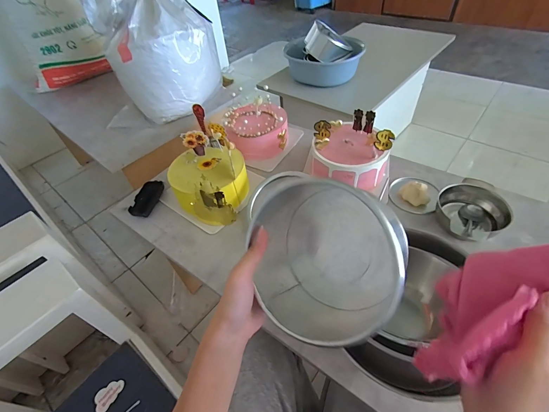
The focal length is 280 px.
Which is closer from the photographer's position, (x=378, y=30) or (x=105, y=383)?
(x=105, y=383)

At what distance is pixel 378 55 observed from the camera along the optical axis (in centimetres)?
149.4

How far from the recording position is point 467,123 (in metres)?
1.670

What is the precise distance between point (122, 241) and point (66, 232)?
25.9 cm

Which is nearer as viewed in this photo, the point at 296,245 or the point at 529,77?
the point at 296,245

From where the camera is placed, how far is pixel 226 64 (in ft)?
7.720

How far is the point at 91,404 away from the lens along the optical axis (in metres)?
0.577

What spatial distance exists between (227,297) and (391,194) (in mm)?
511

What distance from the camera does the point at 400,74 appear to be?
1485mm

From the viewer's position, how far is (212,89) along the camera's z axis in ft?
3.319

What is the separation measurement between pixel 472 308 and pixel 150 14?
108.0 cm

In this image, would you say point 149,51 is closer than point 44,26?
Yes

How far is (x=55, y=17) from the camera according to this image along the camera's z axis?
1.069 meters

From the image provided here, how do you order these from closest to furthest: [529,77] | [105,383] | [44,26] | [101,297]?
[105,383], [101,297], [44,26], [529,77]

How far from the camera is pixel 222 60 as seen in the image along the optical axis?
2.274 meters

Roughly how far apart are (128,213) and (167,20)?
23.84 inches

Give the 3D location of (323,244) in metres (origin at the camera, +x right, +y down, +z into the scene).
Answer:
(0.058, 0.046, 0.329)

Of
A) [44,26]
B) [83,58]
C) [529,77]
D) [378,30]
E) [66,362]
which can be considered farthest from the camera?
[529,77]

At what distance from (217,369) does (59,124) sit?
122.6 centimetres

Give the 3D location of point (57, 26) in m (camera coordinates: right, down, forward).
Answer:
(-0.855, -0.707, 1.091)

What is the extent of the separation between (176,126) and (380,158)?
2.246 ft

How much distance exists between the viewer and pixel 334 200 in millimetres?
319

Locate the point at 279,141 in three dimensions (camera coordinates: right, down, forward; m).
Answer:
(0.015, -0.176, 0.756)
